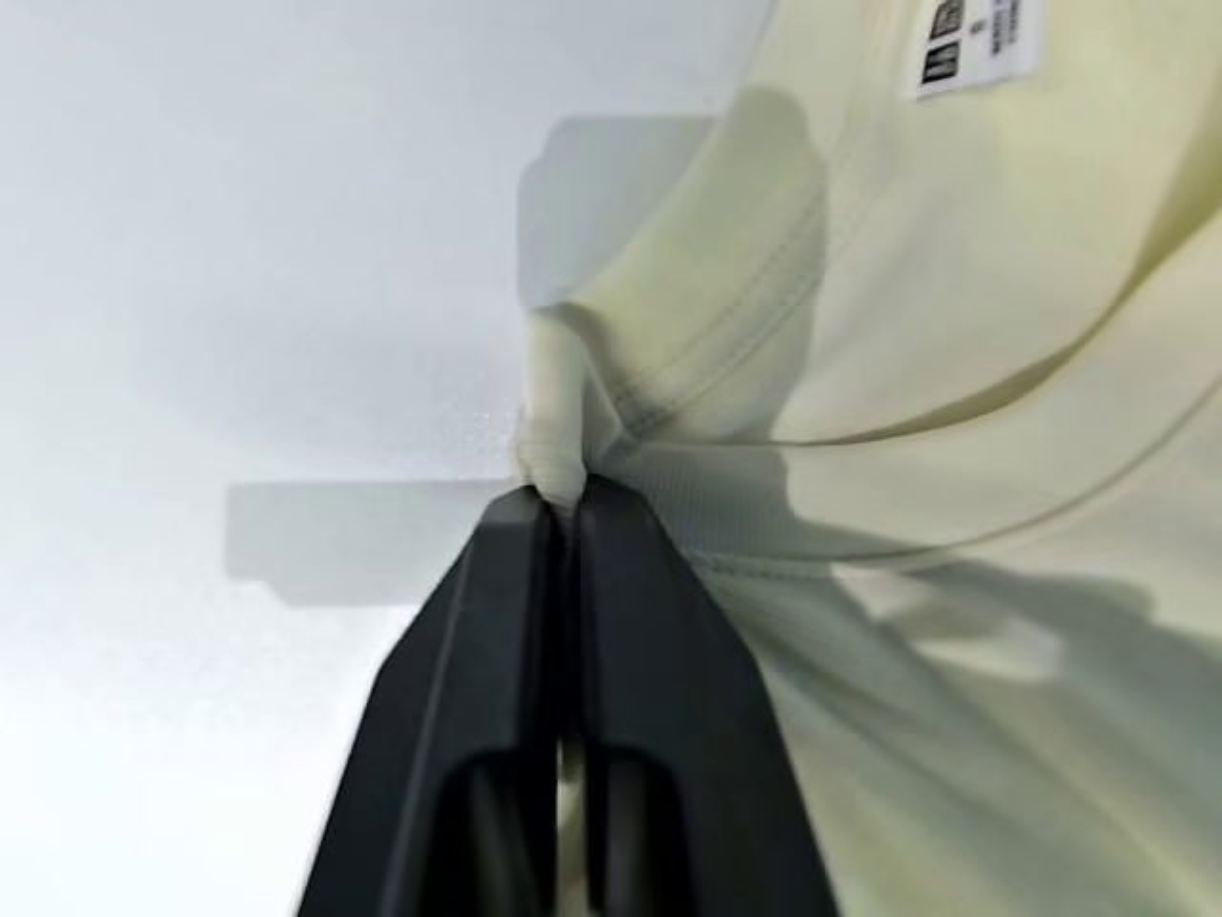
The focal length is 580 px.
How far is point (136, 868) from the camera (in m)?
0.099
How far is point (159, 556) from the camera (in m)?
0.102
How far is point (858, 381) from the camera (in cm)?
9.2
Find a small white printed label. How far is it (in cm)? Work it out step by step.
Position in the image: (970, 42)
Edge pixels: (927, 49), (1037, 49)
Size in the image = 1037 − 927 = 110 px
Real size ≈ 1.8 cm
Distance from the camera = focal length × real size / size in the image = 580 × 1.8 / 110 = 9.5 cm
